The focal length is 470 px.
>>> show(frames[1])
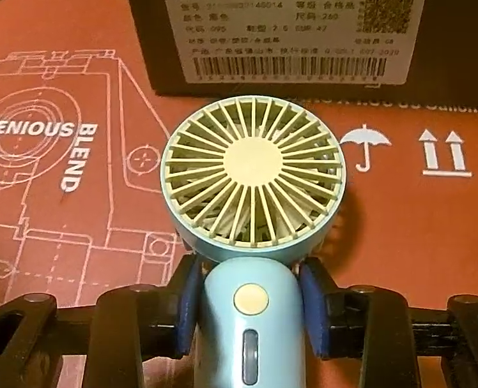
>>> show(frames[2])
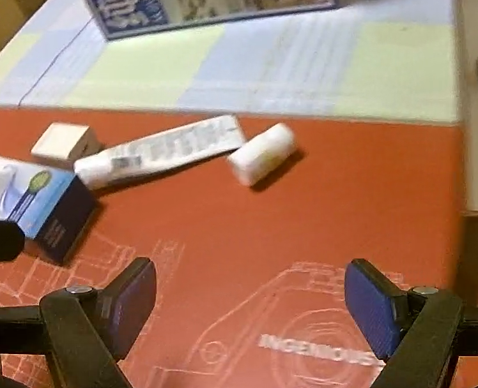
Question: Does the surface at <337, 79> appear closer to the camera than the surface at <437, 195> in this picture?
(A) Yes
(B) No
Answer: B

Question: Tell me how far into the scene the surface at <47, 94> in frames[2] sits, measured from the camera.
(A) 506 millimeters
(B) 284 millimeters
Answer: A

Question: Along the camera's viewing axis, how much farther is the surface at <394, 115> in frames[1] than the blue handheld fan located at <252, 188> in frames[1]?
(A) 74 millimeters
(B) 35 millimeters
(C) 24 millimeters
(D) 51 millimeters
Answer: A

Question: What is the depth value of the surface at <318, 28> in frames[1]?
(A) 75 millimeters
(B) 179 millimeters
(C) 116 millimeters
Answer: B

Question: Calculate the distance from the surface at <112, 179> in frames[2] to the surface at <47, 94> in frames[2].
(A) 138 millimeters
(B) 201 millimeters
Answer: B

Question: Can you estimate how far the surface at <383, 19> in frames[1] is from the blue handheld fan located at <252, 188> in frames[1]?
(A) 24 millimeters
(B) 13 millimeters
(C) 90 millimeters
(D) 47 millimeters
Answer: C

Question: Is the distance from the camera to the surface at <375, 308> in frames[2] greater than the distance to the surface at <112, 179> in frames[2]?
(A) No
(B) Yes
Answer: A

